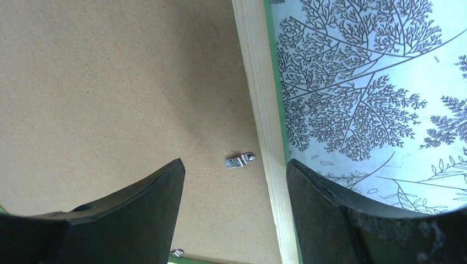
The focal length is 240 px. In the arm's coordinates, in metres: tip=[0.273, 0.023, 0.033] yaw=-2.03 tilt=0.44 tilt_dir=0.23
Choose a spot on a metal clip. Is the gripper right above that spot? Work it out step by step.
Metal clip: pixel (237, 161)
Where the gripper would land: (242, 147)
Gap right in the image ≈ -0.004 m
Gap up in the image ≈ -0.012 m
Image right, in the arm's axes = (cos(yaw), sin(yaw)) = (cos(-2.03), sin(-2.03)) = (-0.443, -0.896)
Image up, in the arm's axes = (-sin(yaw), cos(yaw)) = (0.896, -0.443)
Move = gap right × image right + gap up × image up = -0.004 × (-0.443, -0.896) + (-0.012) × (0.896, -0.443) = (-0.009, 0.009) m
New position = tip + move = (0.273, 0.023) + (-0.009, 0.009) = (0.264, 0.032) m
Distance to move = √((-0.009)² + 0.009²) = 0.013 m
Lined up (within 0.02 m)? 0.013 < 0.02, so yes
